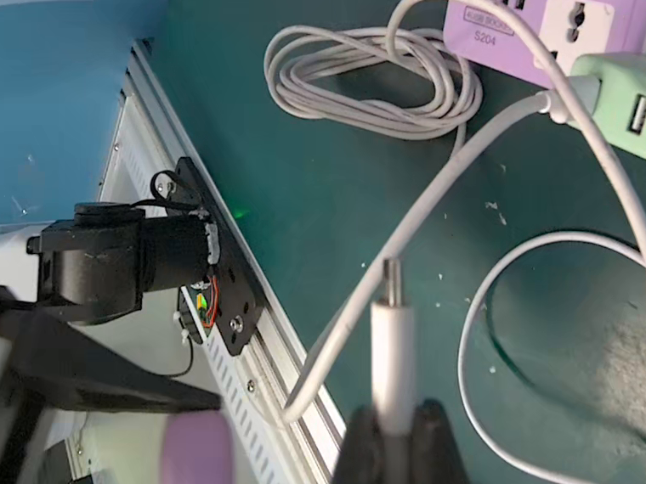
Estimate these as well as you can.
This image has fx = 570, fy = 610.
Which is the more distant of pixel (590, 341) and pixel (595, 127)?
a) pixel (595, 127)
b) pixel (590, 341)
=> b)
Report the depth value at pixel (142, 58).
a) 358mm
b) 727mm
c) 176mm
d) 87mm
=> b)
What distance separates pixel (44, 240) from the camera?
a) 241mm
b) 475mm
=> b)
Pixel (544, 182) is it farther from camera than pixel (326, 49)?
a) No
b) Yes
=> a)
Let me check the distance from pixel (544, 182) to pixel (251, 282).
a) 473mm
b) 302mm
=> b)
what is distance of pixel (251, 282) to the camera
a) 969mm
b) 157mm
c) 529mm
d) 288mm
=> c)
